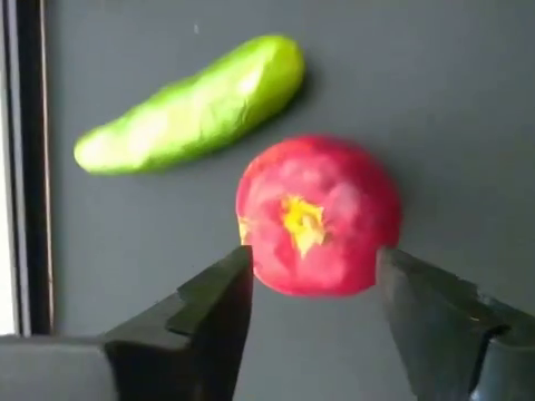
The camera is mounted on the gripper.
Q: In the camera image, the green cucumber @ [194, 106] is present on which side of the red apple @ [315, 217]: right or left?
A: Left
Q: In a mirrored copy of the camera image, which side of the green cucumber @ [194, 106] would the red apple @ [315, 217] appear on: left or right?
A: Left
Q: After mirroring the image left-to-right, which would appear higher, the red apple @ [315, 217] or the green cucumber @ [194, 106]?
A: The green cucumber
